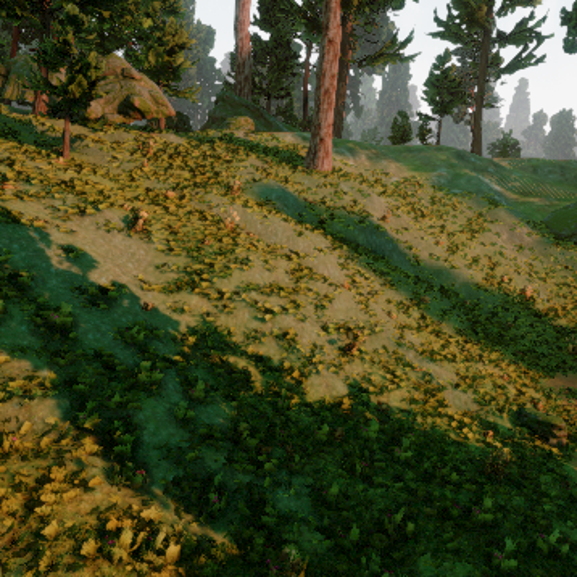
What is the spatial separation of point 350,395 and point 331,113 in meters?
21.3

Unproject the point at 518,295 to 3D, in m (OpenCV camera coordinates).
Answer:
(12.08, 0.36, 26.07)

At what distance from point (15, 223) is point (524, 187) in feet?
125

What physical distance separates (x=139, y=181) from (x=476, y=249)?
62.5 feet

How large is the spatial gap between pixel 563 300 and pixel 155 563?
2587 centimetres

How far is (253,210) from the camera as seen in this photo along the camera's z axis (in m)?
22.3

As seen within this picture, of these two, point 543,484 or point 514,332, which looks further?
point 514,332

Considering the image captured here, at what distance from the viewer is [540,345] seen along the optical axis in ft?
73.8

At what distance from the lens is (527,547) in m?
10.7

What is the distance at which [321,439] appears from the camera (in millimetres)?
12331

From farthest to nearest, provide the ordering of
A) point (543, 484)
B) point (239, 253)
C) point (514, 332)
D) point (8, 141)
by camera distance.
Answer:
point (514, 332) > point (8, 141) > point (239, 253) > point (543, 484)

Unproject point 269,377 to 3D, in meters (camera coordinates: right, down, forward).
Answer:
(-0.45, 2.45, 14.45)

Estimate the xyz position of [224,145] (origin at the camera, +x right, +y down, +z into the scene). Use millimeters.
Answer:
(-3929, -9145, 33030)

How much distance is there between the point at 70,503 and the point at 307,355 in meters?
8.38

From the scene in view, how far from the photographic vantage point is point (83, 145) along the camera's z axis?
25.0 metres

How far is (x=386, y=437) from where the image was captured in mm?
13262

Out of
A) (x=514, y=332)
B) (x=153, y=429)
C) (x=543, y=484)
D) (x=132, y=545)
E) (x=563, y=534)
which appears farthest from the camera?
(x=514, y=332)

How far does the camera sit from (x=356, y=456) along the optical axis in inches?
468

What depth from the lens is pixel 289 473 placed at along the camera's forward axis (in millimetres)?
11195

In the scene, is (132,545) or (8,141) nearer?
(132,545)

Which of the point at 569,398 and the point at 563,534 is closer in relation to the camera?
the point at 563,534

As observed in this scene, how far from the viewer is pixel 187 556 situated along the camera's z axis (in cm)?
789

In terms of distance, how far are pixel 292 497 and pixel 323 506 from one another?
0.73m
